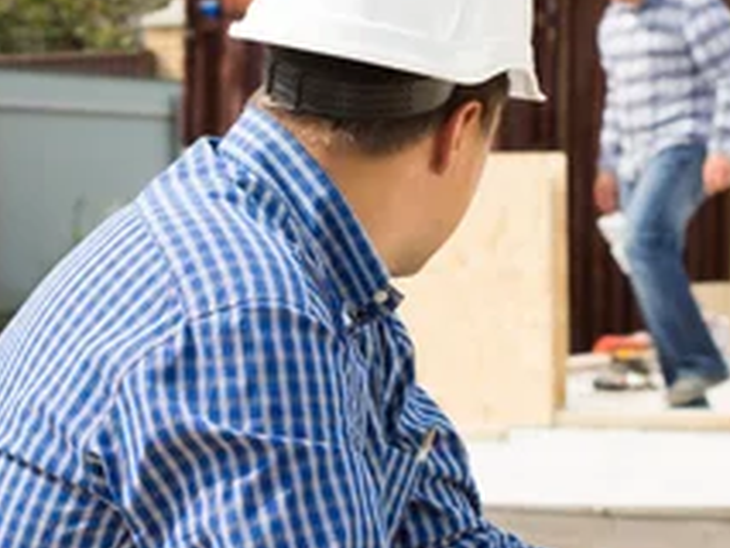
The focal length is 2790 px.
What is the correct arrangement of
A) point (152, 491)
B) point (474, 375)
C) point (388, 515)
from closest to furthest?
point (152, 491) < point (388, 515) < point (474, 375)

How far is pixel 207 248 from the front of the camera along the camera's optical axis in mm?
2532

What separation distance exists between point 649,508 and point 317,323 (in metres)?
4.96

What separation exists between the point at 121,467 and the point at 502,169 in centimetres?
765

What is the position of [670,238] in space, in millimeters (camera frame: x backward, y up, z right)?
(-10373, 133, 1131)

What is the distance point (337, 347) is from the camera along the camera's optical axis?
2537mm

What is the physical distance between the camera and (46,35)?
2405 centimetres

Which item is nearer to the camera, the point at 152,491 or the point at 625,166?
the point at 152,491

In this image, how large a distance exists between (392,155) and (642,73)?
7.85 metres

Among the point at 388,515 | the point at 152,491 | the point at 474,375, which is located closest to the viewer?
the point at 152,491

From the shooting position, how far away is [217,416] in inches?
95.5

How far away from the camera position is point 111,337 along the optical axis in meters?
2.52

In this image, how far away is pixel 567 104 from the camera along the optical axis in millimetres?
13802

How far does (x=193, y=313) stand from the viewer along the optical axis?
8.11 feet

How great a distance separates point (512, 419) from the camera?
394 inches

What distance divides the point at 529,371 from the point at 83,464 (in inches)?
298

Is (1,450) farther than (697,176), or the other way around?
(697,176)

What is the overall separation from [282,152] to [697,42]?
7.92 metres

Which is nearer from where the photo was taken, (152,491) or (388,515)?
(152,491)

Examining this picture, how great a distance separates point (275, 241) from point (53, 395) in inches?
9.7

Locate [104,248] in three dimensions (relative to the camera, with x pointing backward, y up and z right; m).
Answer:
(-2.63, 0.02, -0.25)

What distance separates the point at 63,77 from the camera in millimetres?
18228

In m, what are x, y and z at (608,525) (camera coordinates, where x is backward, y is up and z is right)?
(-7.44, -0.67, 0.65)
